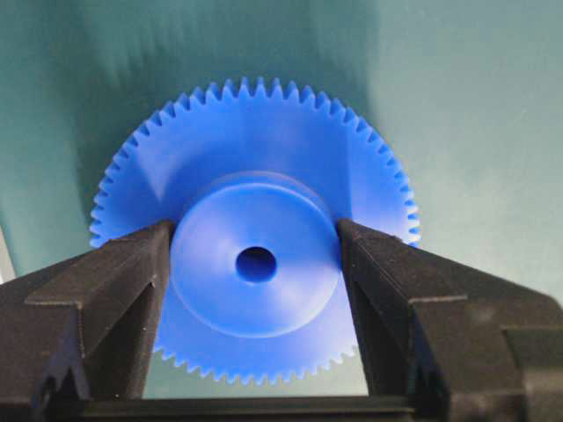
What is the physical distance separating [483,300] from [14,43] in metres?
0.15

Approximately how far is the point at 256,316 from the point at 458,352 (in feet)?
0.29

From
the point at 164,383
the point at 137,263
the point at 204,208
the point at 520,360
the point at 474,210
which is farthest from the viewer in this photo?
the point at 164,383

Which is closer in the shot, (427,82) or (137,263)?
(137,263)

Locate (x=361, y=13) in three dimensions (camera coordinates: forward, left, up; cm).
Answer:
(16.7, -2.7, 5.8)

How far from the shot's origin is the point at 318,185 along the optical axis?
164 mm

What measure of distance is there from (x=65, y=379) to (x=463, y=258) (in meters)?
0.15

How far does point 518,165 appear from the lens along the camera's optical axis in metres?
0.19

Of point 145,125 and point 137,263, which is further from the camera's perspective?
point 145,125

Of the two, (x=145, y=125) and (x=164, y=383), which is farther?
(x=164, y=383)

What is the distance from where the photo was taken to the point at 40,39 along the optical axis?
16.7 centimetres

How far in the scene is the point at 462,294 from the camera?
10.1cm

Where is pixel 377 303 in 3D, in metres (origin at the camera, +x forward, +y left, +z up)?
(0.125, -0.024, -0.022)

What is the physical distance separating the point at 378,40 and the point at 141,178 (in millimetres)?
82

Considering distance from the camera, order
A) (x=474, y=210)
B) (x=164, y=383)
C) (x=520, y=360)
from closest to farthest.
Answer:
(x=520, y=360) < (x=474, y=210) < (x=164, y=383)

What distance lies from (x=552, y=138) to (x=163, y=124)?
0.411 ft

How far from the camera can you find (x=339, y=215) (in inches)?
6.59

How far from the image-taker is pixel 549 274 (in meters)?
0.20

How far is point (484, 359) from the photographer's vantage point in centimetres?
8.7

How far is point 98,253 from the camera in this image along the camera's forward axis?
13.0cm

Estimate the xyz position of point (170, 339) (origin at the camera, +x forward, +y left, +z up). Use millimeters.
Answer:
(181, 33, -43)

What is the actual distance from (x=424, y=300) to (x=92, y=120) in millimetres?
121

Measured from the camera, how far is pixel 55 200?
7.30 inches
